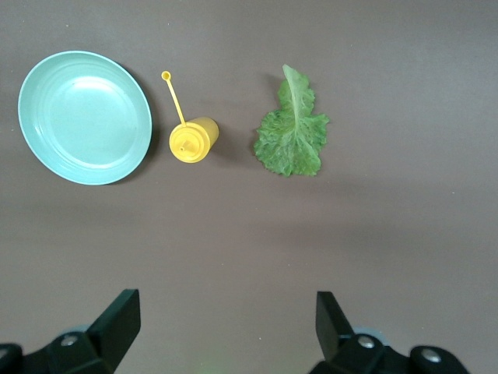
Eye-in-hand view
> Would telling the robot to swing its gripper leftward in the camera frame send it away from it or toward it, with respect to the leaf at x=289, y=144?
Away from it.
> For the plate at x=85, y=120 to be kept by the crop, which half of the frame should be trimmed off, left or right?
Right.
